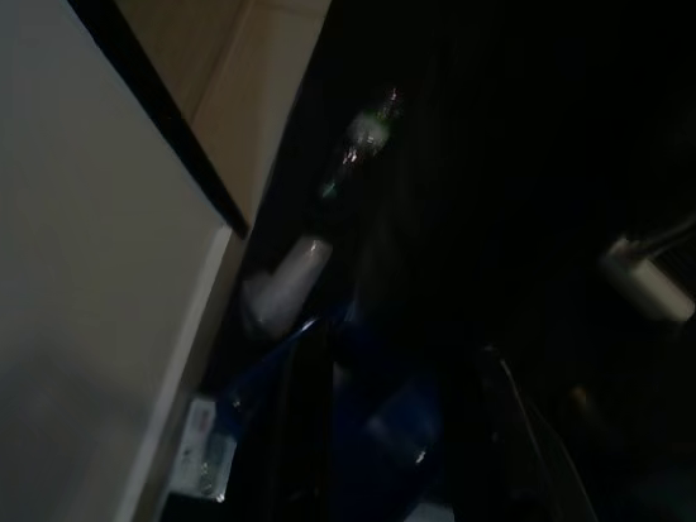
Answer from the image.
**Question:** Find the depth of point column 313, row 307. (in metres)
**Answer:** The z-distance from the camera to point column 313, row 307 is 0.688 metres.

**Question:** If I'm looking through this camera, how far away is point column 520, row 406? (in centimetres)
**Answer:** The z-distance from the camera to point column 520, row 406 is 8.1 centimetres.

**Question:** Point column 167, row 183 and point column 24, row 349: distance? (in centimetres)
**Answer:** Point column 167, row 183 and point column 24, row 349 are 19.8 centimetres apart.

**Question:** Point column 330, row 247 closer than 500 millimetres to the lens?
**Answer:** nope

